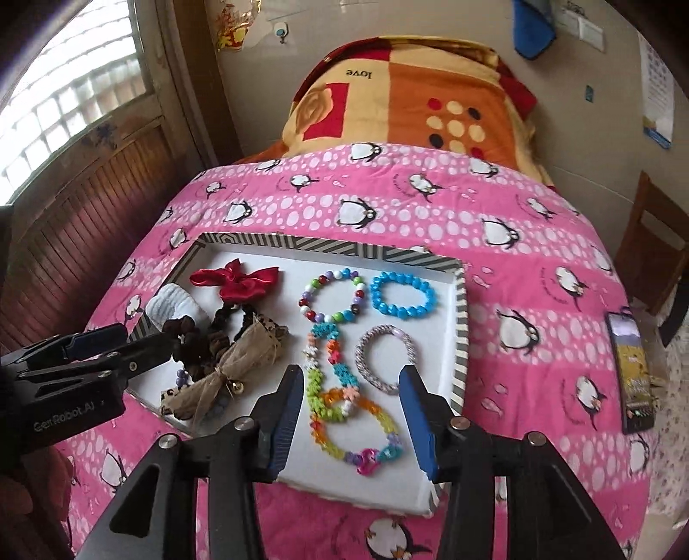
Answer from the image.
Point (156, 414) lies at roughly 18 cm from the camera.
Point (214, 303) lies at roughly 28 cm from the camera.
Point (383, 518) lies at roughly 15 cm from the camera.
